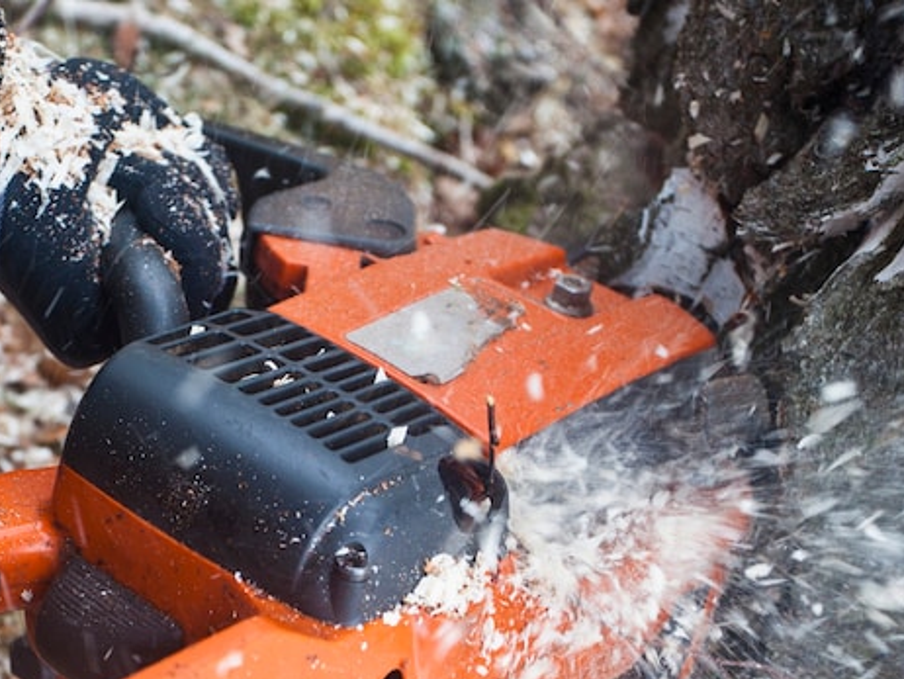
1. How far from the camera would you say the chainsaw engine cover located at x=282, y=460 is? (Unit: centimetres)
70.0
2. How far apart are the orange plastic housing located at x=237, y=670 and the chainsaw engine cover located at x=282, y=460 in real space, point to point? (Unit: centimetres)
7.5
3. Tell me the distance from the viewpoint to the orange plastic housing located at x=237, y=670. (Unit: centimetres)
68.5
